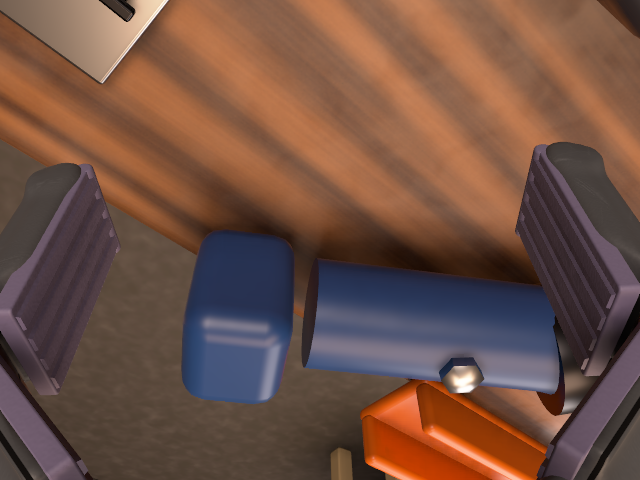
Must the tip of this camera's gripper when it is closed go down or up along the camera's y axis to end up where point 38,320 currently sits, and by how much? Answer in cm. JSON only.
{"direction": "down", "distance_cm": 2.4}

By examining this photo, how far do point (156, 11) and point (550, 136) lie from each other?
25.3 centimetres

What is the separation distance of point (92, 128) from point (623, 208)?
337mm

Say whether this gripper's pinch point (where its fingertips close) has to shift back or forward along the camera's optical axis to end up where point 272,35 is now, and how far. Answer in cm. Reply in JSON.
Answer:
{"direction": "forward", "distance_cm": 19.8}

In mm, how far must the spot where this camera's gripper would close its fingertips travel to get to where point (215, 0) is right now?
227

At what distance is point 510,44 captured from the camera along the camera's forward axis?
1.113ft

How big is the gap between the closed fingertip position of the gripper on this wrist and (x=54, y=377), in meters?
0.066

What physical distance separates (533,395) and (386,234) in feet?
0.866

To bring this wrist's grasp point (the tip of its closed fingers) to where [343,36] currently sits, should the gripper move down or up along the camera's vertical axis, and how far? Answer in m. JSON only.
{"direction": "up", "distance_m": 0.106}

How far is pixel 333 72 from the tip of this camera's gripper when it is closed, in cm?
23.1

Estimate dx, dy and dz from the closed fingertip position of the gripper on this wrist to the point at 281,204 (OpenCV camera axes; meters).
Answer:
(-0.026, -0.015, 0.278)

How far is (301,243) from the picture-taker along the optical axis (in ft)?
1.438

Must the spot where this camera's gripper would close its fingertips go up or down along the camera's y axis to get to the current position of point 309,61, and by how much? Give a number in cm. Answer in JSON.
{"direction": "up", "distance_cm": 9.5}

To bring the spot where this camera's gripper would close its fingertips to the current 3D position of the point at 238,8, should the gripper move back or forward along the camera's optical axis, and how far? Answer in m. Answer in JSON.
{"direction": "forward", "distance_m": 0.187}

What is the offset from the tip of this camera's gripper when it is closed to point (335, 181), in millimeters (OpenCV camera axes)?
(12, -30, 265)

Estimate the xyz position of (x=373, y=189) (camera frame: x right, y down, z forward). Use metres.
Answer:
(0.037, -0.035, 0.406)

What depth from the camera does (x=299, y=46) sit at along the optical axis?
0.338 m

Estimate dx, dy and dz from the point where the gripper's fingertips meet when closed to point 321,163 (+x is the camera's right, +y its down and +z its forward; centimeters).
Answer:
(0.2, -4.1, 25.6)

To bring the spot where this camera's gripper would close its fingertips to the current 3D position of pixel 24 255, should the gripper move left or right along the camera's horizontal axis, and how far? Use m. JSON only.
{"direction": "left", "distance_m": 0.052}

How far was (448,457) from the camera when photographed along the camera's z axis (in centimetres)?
61.8
